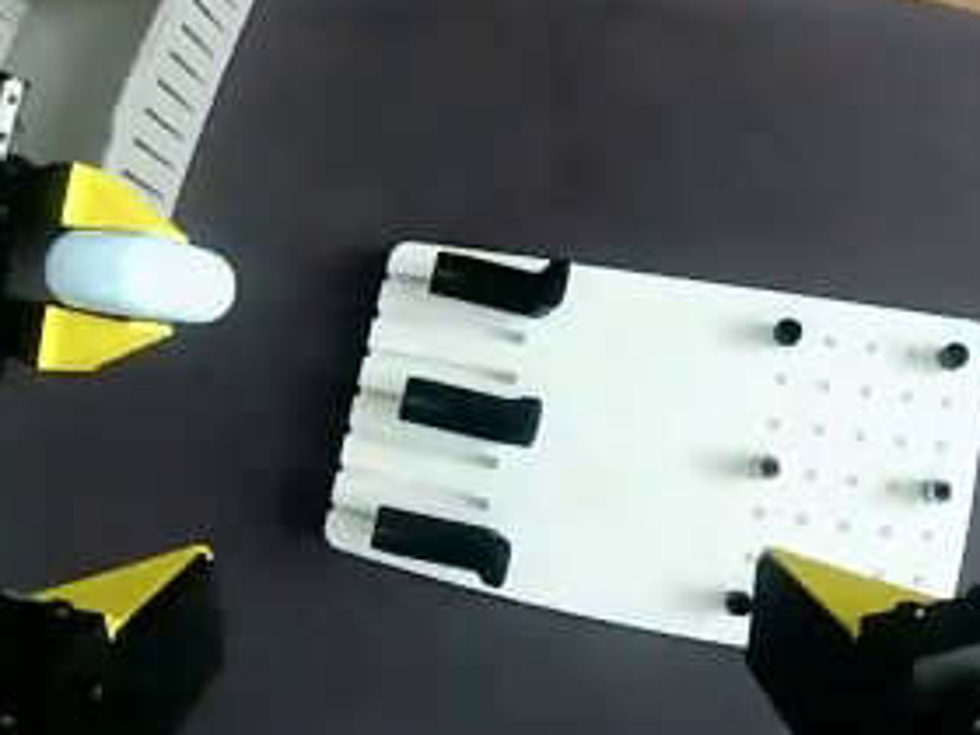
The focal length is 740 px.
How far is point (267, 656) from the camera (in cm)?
34.6
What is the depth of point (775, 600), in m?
0.100
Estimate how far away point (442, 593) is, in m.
0.333
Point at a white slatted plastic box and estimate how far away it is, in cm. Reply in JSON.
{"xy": [78, 54], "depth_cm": 52.0}
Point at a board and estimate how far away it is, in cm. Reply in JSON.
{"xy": [656, 474], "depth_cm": 31.7}
